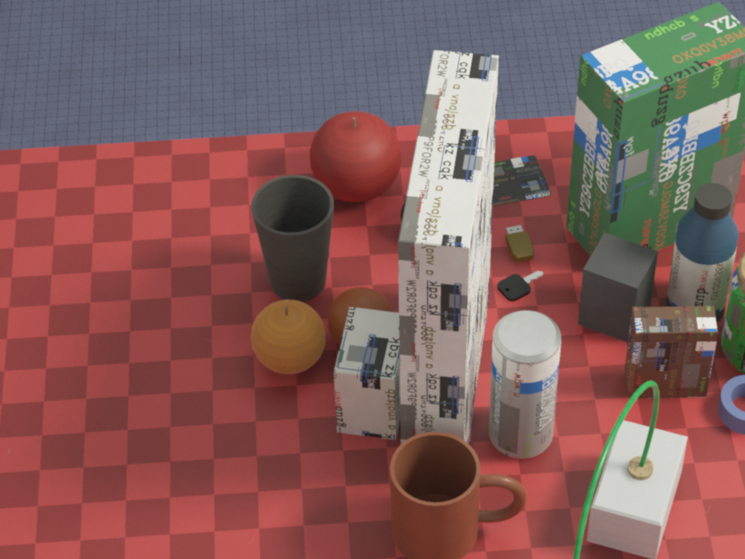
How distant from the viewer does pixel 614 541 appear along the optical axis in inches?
59.12

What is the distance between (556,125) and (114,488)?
1.864 ft

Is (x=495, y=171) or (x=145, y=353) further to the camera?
(x=495, y=171)

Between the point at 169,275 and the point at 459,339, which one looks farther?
the point at 169,275

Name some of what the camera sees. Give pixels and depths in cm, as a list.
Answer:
- box (447, 246): 133.7 cm
- block (616, 285): 160.3 cm

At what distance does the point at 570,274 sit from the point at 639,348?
16.1cm

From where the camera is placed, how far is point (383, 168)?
1.72 meters

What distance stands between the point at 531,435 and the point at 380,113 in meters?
1.49

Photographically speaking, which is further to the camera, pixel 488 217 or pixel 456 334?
pixel 488 217

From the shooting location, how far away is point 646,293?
64.52 inches

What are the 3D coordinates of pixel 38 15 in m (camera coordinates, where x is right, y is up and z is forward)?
(-0.551, 0.435, 3.148)

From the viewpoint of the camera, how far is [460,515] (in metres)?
1.46

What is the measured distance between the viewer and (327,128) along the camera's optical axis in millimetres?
1727

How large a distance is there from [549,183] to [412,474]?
381 mm

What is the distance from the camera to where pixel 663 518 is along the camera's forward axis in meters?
1.47

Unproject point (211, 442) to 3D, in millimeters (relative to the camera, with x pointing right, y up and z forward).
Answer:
(-134, -135, 1587)

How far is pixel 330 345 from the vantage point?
1.65 meters

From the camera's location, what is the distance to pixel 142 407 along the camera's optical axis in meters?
1.61
